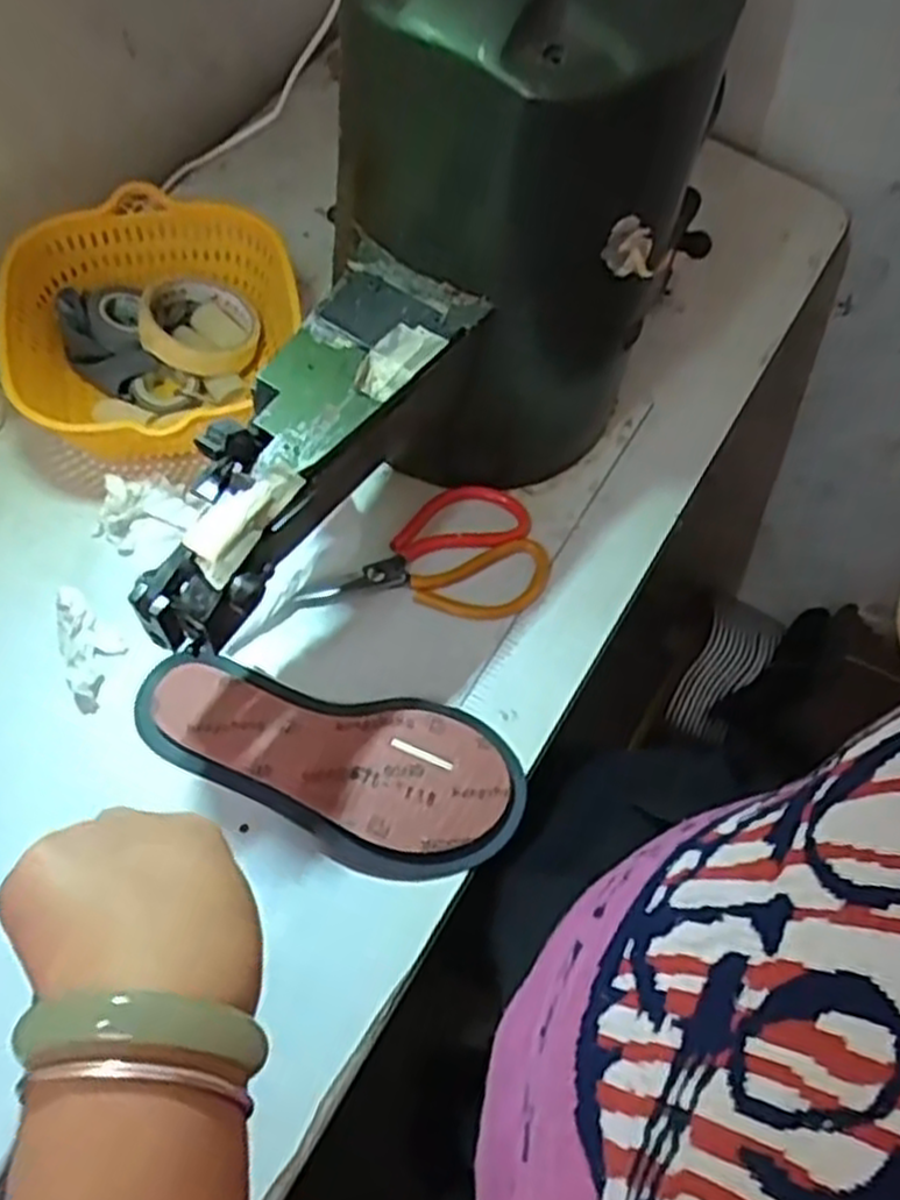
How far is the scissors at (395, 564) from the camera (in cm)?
63.9
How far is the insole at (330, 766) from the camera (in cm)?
57.7
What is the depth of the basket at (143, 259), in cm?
66.4
